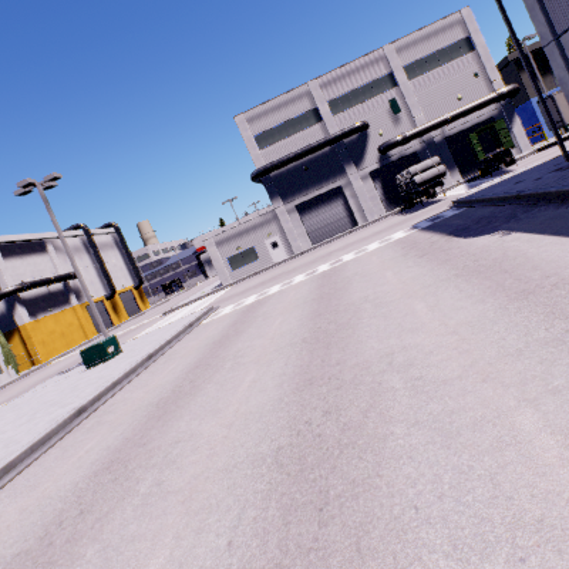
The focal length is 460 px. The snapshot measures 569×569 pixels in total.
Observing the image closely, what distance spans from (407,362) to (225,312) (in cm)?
1790

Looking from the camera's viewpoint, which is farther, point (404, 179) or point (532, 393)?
point (404, 179)

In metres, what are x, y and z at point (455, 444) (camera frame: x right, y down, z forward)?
(1.58, 1.43, 4.30)

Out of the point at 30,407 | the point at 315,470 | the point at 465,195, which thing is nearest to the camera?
the point at 315,470

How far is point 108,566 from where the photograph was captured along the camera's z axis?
202 inches

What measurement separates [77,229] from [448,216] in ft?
212

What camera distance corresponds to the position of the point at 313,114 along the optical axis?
43.4 m

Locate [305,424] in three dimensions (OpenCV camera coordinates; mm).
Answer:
(285, 1798, 6240)

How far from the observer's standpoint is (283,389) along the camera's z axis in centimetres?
801

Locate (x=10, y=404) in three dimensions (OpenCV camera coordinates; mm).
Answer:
(-13418, 5718, 23781)

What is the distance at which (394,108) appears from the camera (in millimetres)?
42170

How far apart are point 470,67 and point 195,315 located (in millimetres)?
35165

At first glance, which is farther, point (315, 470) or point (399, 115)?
point (399, 115)

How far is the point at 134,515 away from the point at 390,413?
3379mm

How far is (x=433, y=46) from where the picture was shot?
1615 inches

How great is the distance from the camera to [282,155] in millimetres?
44256

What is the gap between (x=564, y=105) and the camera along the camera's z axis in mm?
34527

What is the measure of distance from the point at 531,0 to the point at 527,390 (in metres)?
19.4

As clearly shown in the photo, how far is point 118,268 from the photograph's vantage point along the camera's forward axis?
80.3m

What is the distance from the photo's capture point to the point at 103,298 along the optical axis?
72202 mm

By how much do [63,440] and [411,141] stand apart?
3981 centimetres

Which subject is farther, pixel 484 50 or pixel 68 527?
pixel 484 50

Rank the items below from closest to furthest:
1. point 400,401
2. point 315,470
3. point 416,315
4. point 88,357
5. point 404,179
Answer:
1. point 315,470
2. point 400,401
3. point 416,315
4. point 88,357
5. point 404,179
